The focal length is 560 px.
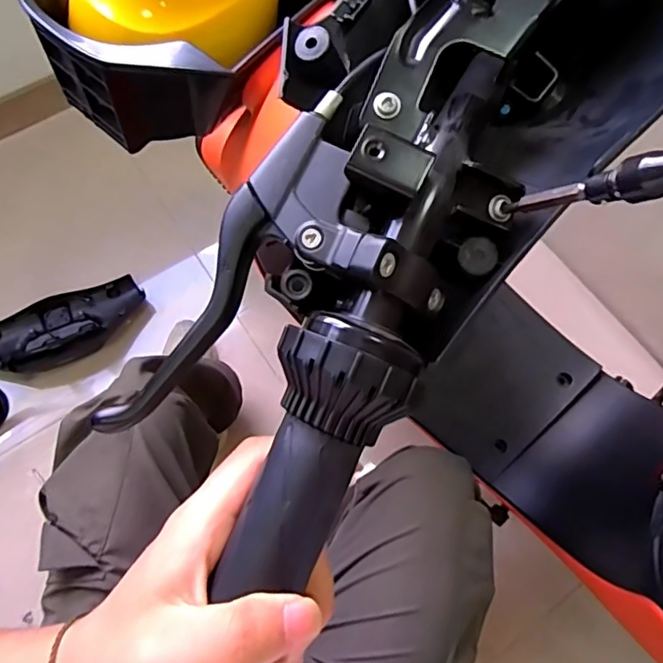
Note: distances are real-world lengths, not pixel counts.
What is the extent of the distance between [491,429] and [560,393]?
11.5 cm

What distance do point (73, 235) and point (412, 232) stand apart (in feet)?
4.923

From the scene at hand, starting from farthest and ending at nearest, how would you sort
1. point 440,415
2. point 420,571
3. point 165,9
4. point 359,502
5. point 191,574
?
point 440,415 → point 359,502 → point 420,571 → point 165,9 → point 191,574

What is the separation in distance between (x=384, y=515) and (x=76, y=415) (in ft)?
1.209

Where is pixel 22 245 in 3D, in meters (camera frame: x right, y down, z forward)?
(-0.832, -0.233, 1.431)

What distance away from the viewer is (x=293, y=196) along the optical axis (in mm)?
222

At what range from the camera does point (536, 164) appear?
0.849 ft

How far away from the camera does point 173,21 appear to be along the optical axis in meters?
0.536

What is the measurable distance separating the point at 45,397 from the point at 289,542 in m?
1.091

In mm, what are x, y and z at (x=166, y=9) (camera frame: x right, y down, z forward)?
(-162, -316, 526)

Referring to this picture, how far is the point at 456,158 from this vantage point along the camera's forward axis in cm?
22.3

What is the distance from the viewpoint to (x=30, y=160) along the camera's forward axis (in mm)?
1345

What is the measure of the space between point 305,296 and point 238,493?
0.083m

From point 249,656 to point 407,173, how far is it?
174 mm

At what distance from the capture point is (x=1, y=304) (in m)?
1.451

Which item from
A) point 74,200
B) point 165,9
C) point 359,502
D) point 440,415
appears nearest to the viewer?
point 165,9

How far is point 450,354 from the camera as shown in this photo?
0.908 m

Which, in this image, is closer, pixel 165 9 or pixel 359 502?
pixel 165 9

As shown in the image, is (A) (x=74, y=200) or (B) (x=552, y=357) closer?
(B) (x=552, y=357)

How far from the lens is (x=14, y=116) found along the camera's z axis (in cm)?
128.0

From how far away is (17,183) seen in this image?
135.1 cm

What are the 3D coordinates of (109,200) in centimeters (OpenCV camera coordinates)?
(-62.2, -36.8, 150.2)

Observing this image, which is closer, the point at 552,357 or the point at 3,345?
the point at 552,357
